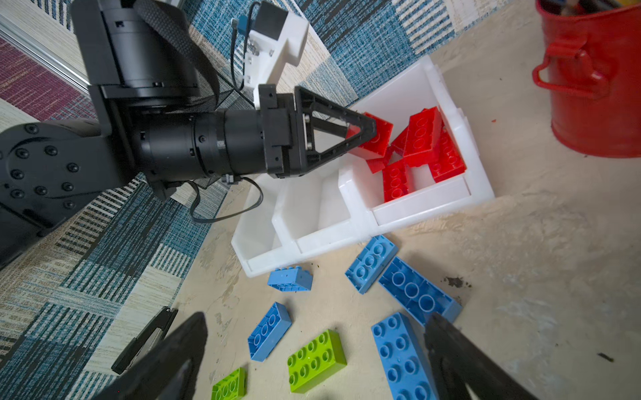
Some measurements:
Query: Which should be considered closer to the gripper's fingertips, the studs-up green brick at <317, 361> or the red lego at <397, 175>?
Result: the studs-up green brick
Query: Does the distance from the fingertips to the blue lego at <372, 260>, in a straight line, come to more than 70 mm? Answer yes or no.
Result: yes
